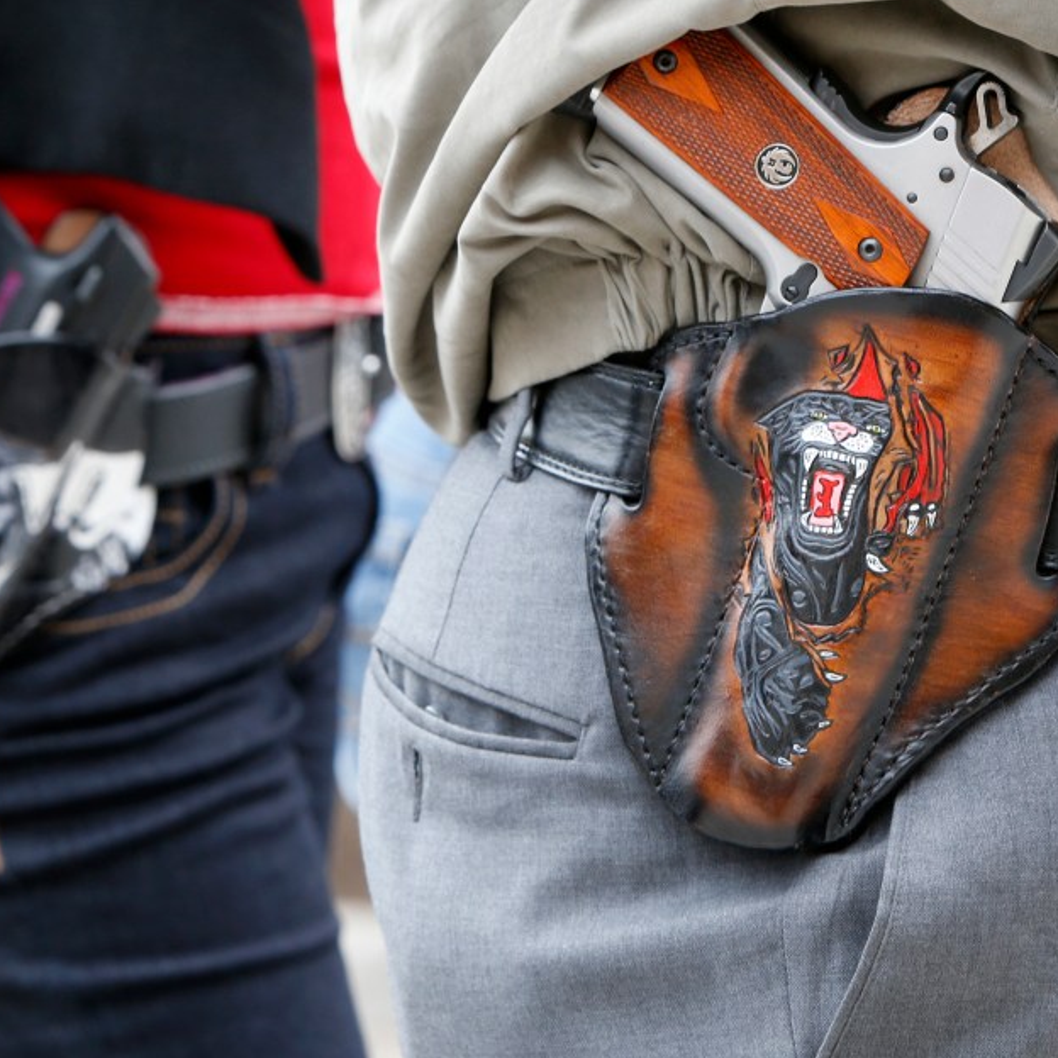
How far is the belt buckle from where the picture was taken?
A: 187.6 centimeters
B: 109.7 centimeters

B

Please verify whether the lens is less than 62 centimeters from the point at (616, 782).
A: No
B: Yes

A

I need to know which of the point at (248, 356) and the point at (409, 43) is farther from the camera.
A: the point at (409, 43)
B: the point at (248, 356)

B

